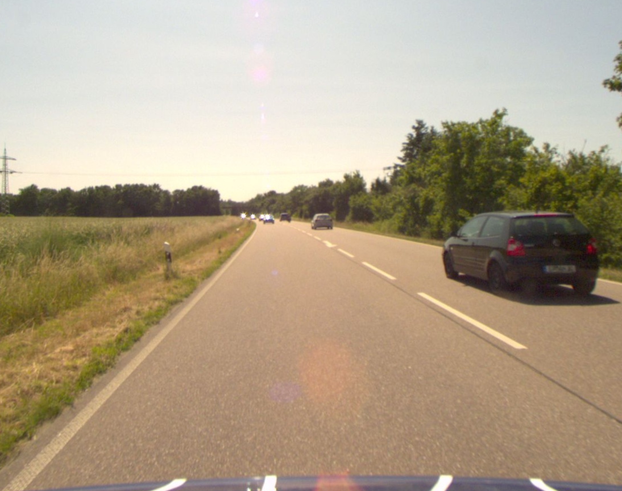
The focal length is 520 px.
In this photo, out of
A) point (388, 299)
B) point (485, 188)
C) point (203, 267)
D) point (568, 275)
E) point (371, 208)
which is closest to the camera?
point (568, 275)

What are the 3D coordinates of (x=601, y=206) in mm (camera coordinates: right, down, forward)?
(8171, -1147, 15444)

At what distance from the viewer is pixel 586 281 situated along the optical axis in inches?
264

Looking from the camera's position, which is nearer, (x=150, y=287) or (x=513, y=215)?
(x=150, y=287)

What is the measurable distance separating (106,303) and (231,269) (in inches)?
218

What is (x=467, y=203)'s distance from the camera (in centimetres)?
2477

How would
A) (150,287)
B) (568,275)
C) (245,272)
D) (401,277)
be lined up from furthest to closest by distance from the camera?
(245,272), (401,277), (150,287), (568,275)

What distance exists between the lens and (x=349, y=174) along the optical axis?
249 ft

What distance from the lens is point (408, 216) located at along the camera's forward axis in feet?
115

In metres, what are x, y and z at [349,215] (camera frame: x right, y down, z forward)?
(4.41, -3.84, 65.66)

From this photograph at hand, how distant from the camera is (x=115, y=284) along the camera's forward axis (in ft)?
42.5

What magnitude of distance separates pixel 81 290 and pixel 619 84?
1349 cm

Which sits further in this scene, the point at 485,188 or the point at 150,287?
the point at 485,188

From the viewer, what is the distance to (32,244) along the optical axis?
12778 millimetres

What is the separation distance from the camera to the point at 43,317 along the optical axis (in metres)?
8.44

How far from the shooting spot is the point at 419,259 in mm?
17045

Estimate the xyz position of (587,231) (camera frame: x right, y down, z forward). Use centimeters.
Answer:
(353, -21, 700)

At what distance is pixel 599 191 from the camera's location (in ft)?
57.7

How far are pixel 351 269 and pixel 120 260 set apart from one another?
20.8ft

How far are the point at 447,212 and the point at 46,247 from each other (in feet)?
70.5

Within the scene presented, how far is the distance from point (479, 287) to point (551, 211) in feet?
28.7

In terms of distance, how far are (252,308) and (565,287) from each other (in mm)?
4884

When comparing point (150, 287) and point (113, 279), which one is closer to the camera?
point (150, 287)
